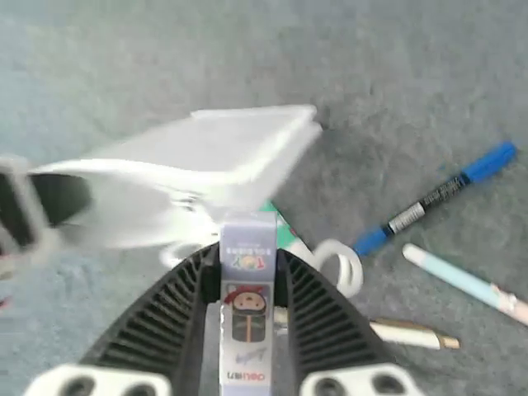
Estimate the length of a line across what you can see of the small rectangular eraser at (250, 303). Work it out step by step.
Actual span ~ 1.8 cm
Endpoints: (221, 303), (273, 304)
Span in the image = sqrt((273 - 221)**2 + (304 - 303)**2) = 52 px
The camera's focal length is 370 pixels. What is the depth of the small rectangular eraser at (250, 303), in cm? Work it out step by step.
Depth = focal length * actual span / span in the image = 370 * 1.8 / 52 = 12.8 cm
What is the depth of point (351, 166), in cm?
32.4
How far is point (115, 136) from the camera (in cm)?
41.1
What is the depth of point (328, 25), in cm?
36.5
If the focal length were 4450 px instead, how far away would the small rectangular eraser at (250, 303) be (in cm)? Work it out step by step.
Depth = focal length * actual span / span in the image = 4450 * 1.8 / 52 = 154.0 cm
